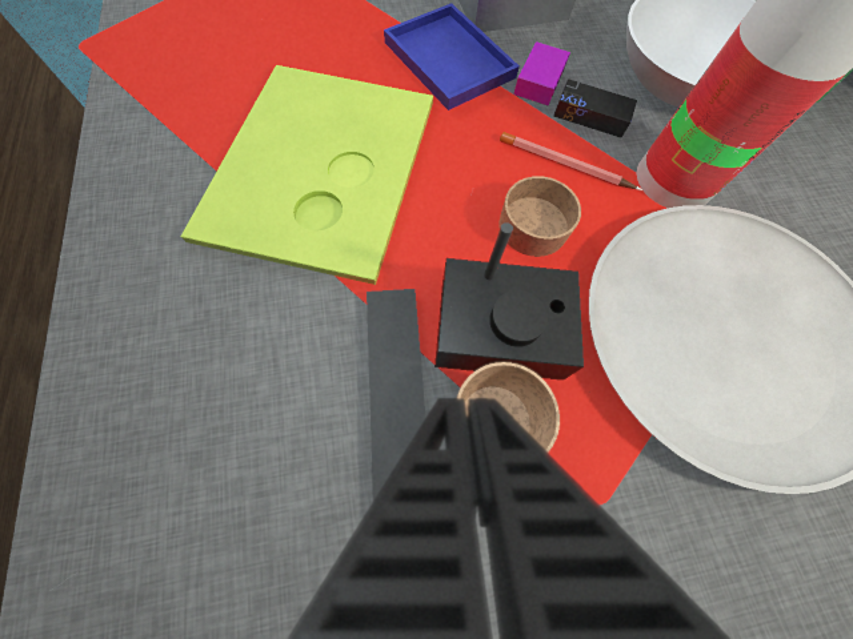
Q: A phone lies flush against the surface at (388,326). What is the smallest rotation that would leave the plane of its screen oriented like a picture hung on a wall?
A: 90°
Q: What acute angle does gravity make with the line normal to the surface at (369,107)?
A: 0°
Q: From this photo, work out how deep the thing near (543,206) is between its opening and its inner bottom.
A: 0.022 m
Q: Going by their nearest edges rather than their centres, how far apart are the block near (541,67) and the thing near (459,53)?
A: 0.005 m
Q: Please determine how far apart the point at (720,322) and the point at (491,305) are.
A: 0.175 m
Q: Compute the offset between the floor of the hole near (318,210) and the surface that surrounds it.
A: 0.006 m
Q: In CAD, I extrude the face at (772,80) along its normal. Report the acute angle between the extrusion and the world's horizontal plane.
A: 0°
